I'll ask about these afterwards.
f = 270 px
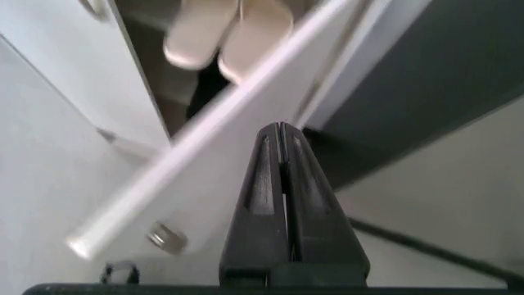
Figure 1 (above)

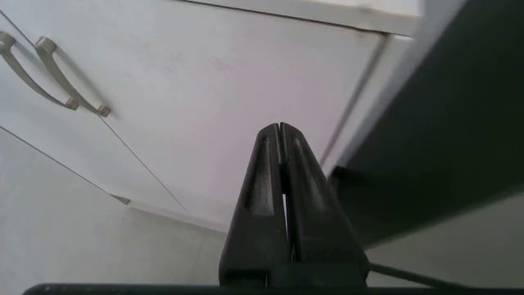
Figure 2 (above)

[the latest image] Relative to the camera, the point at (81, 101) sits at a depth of 377 millimeters.
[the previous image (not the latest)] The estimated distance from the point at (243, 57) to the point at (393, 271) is 943 millimeters.
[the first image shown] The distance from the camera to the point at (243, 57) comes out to 462 millimeters.
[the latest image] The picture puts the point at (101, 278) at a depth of 823 millimeters.
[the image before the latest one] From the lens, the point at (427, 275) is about 978 millimeters away.
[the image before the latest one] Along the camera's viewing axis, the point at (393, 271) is 961 millimeters out.
